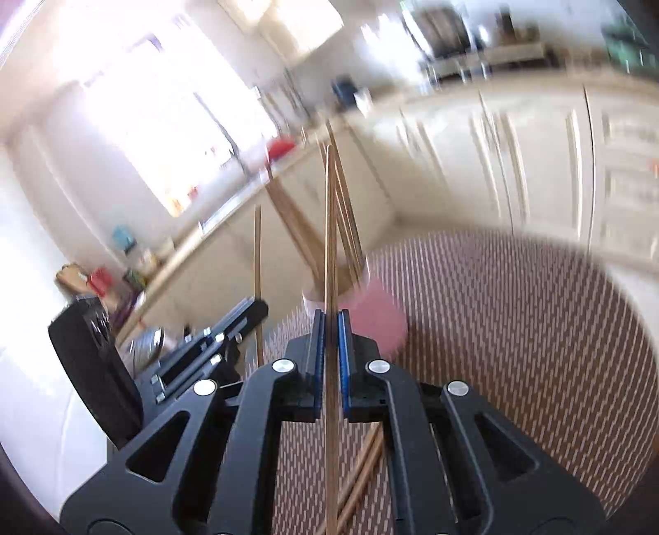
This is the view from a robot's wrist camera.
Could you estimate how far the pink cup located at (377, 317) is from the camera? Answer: approximately 25.6 cm
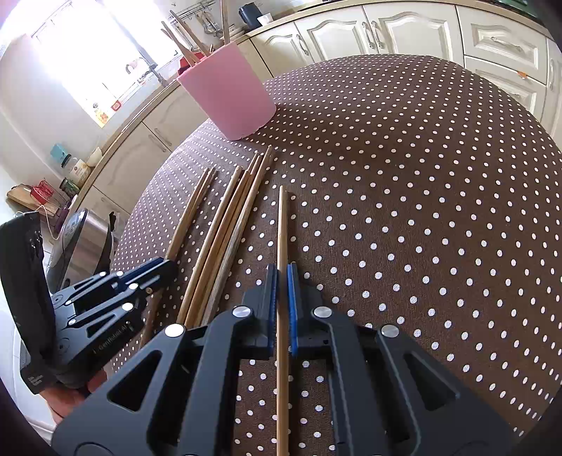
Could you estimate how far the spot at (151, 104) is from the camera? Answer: approximately 86.2 cm
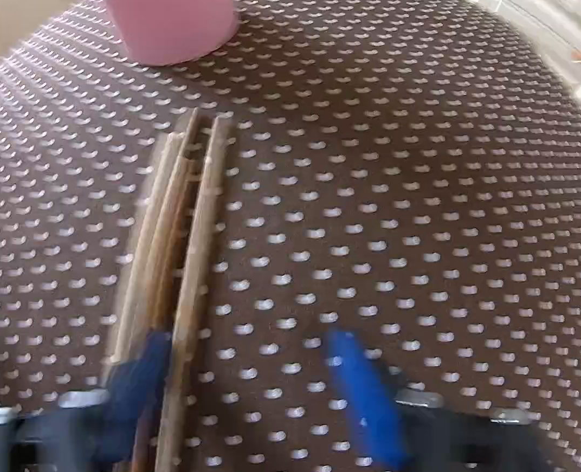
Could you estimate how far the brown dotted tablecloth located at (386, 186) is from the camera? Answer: approximately 14.7 cm
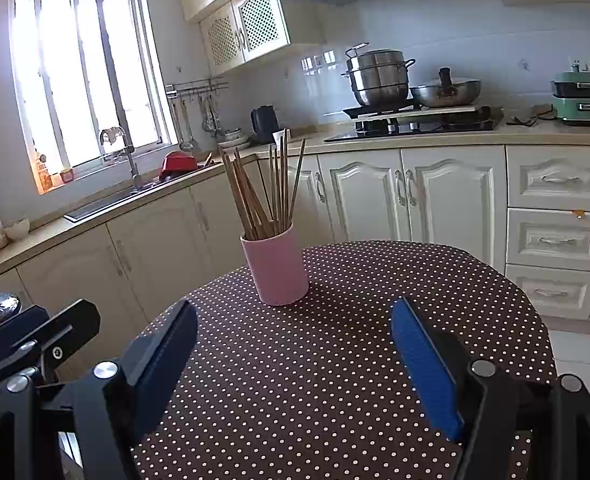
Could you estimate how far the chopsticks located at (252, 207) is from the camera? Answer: approximately 50.5 cm
